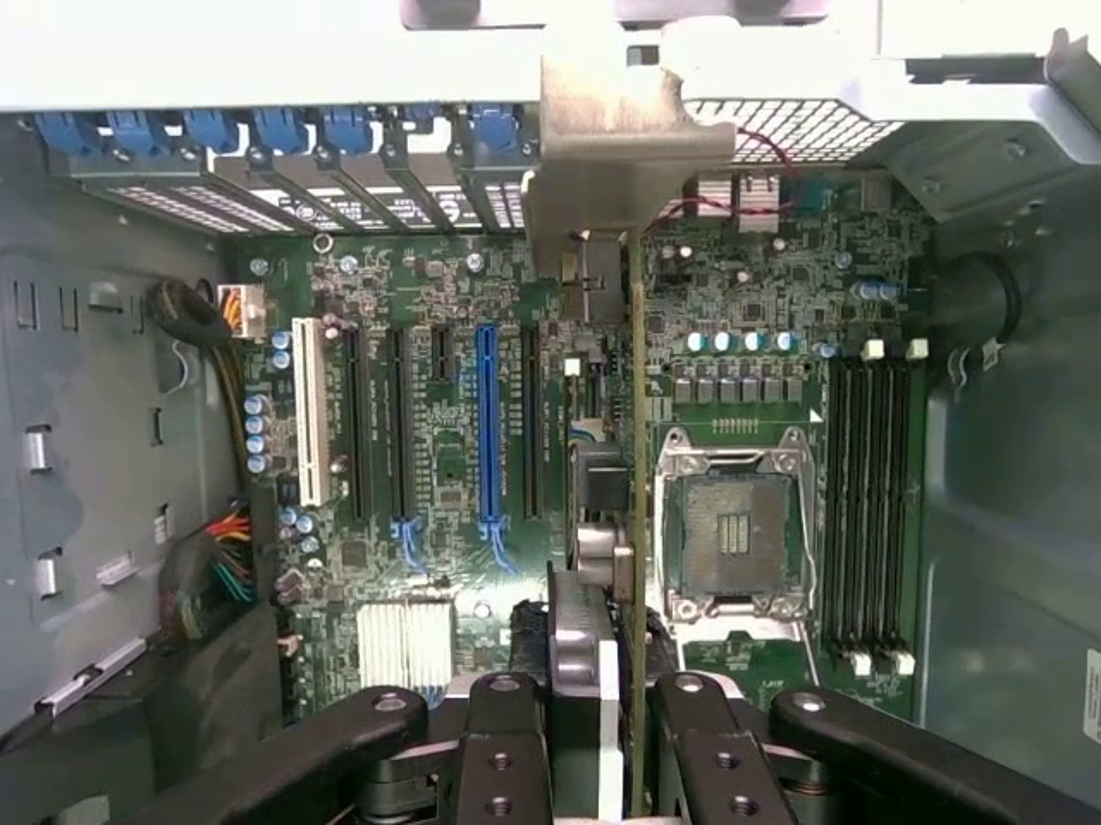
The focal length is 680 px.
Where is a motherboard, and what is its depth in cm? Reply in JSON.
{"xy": [434, 391], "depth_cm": 31.8}
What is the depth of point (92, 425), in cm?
22.5
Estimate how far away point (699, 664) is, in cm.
32.9
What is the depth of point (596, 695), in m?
0.109
